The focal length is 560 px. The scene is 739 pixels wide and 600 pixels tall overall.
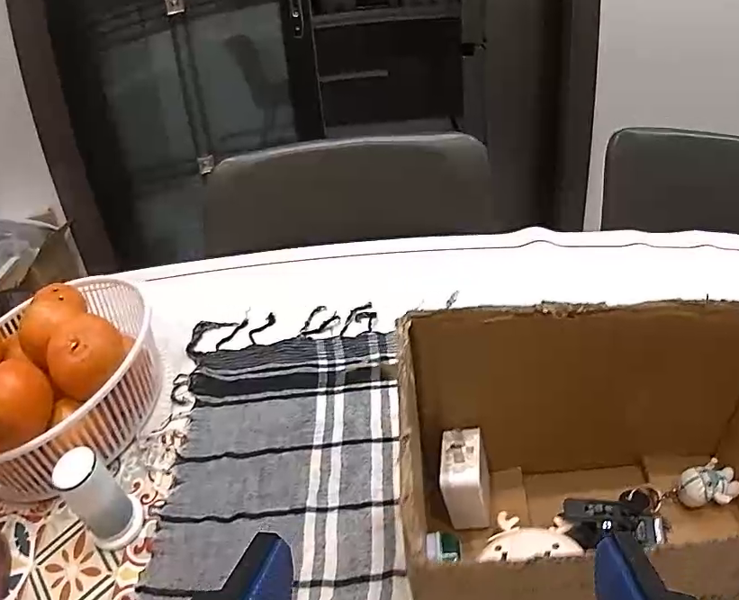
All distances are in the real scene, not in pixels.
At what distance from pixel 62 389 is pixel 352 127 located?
3.130m

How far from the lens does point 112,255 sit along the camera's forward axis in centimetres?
174.2

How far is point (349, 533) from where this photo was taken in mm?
347

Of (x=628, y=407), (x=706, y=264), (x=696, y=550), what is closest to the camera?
(x=696, y=550)

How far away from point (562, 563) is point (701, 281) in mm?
502

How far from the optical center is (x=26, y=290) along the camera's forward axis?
1.433m

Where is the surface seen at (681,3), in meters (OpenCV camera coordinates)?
(0.760, -0.824, 1.131)

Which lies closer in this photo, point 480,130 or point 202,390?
point 202,390

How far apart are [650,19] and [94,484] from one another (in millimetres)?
1499

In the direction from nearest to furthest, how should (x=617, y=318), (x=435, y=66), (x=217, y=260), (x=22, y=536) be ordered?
1. (x=617, y=318)
2. (x=22, y=536)
3. (x=217, y=260)
4. (x=435, y=66)

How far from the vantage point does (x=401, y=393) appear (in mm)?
241

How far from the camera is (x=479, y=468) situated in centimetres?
30.1

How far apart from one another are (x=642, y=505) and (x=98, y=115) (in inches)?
68.15

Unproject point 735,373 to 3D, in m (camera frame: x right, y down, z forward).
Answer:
(0.231, 0.039, 0.294)

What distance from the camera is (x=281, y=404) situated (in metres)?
0.461

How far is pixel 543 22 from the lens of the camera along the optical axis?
1.413 metres

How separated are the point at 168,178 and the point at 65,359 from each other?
1.373 metres

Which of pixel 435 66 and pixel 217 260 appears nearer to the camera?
pixel 217 260

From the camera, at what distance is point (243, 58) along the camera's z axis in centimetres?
141.5

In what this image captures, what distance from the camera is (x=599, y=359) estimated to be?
0.968ft

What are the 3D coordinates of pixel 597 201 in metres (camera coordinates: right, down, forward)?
(0.642, -0.305, 1.489)

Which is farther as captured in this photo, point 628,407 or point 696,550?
point 628,407

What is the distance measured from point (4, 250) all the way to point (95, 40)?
67.0 cm
